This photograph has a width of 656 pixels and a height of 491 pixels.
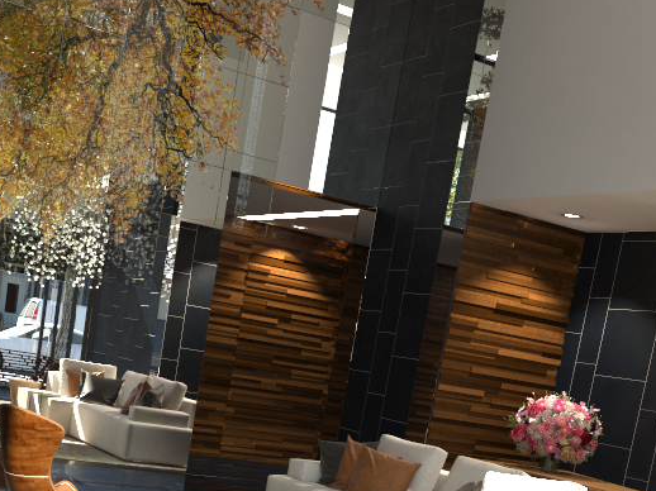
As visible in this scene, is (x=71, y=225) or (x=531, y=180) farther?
(x=531, y=180)

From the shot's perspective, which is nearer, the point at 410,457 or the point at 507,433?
the point at 410,457

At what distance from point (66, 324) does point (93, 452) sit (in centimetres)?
110

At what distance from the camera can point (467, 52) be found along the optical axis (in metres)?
9.90

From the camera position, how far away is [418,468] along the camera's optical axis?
303 inches

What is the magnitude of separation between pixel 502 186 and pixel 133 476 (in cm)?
388

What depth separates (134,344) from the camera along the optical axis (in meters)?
9.34

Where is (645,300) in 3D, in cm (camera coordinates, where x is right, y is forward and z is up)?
(260, 930, -47)

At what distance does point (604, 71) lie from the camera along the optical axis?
844 cm

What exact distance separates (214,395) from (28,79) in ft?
18.8

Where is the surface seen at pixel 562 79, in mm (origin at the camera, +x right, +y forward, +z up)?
(1727, 8804, 1166)

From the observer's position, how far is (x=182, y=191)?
8.59 metres

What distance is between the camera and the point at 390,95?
1067cm

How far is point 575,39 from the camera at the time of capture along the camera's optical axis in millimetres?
8783

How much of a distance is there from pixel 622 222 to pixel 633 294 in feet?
2.08

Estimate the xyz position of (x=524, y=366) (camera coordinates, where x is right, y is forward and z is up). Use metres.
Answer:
(1.73, 9.75, -1.05)

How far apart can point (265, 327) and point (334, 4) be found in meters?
4.93

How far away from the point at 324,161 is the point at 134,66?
2392 mm

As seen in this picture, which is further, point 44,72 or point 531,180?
point 531,180

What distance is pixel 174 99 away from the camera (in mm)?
8573

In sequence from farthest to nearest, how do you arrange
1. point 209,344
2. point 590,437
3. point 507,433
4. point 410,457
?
point 209,344
point 507,433
point 590,437
point 410,457

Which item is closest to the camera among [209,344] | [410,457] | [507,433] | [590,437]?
[410,457]

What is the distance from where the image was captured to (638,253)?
373 inches
